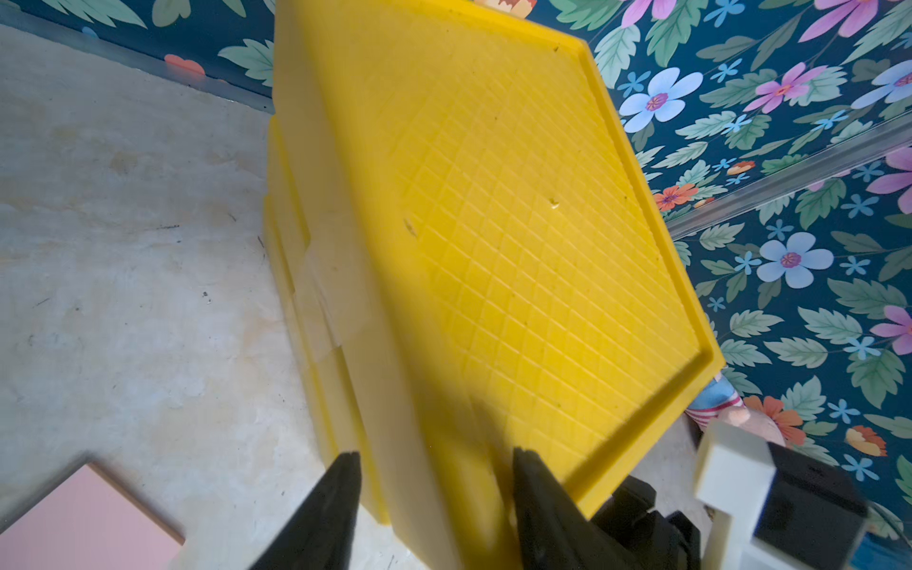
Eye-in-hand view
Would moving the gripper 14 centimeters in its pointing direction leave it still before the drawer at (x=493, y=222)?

no

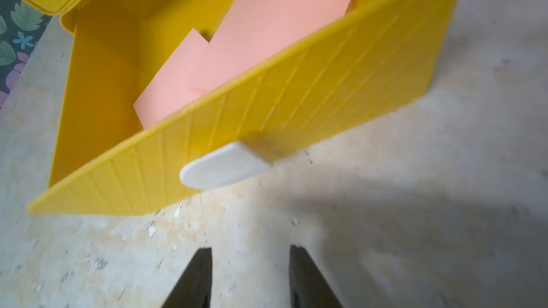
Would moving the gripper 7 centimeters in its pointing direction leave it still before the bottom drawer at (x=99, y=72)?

yes

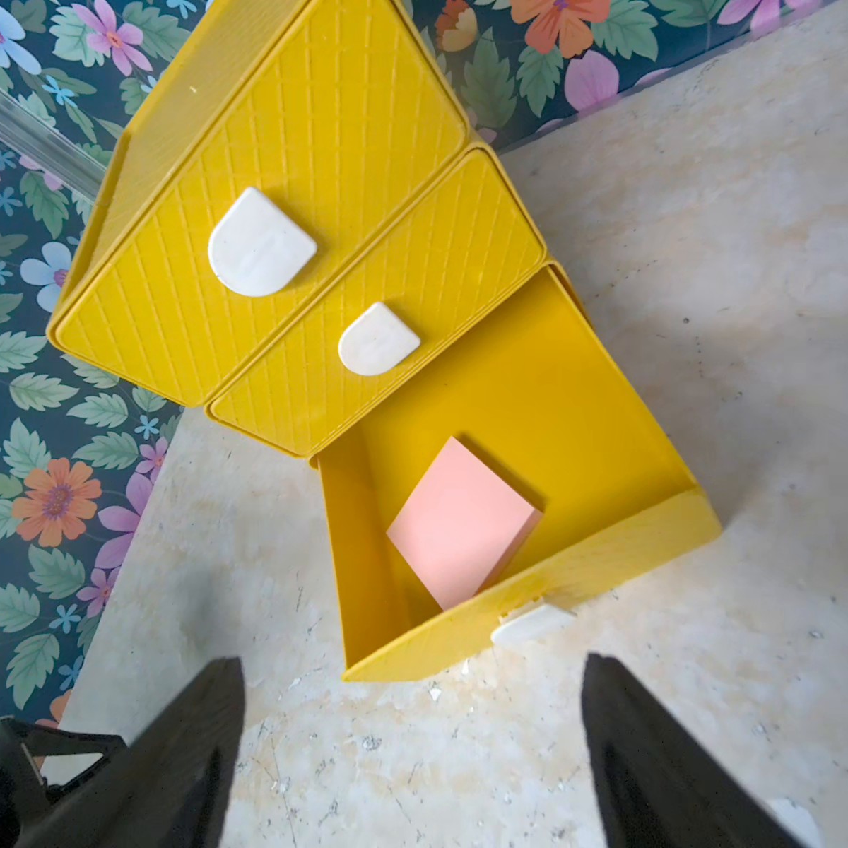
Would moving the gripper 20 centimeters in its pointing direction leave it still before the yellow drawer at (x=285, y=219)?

no

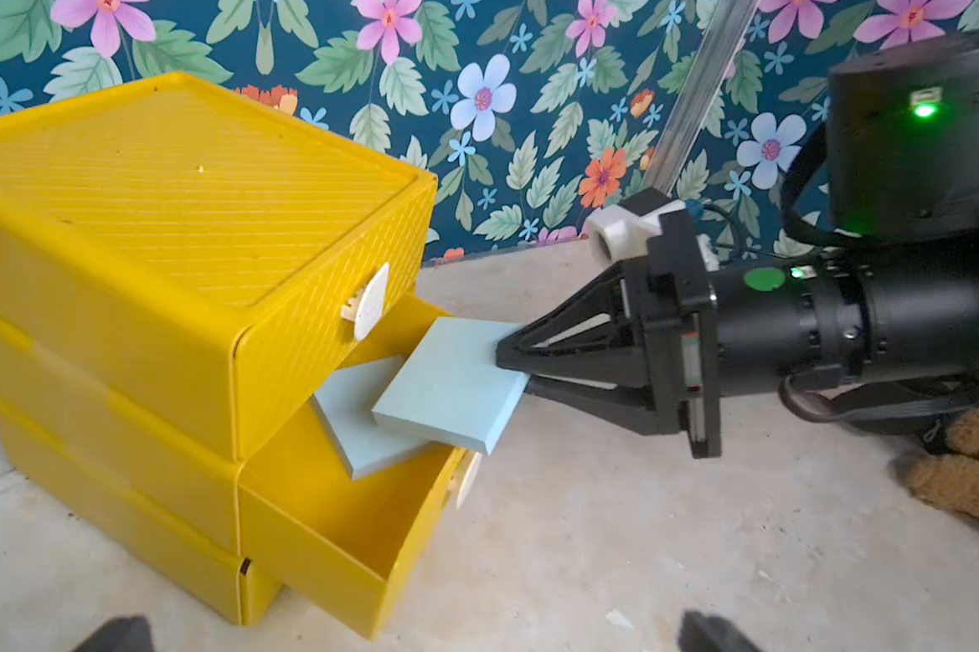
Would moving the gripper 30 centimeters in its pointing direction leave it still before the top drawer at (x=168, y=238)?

no

